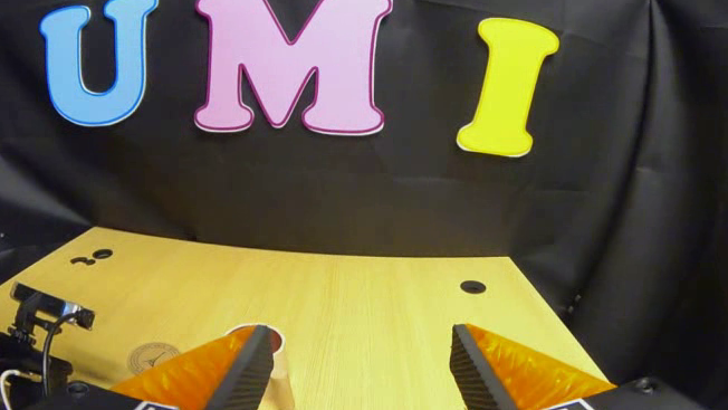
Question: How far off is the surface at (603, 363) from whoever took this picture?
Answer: 67.3 cm from the camera.

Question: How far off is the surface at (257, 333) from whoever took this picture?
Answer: 13.6 cm from the camera.

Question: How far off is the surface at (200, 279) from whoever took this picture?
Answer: 64.8 cm from the camera.

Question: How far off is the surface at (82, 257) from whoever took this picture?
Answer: 64.2 cm from the camera.

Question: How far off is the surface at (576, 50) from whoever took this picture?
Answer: 56.7 cm from the camera.

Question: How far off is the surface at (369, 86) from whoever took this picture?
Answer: 59.6 cm from the camera.

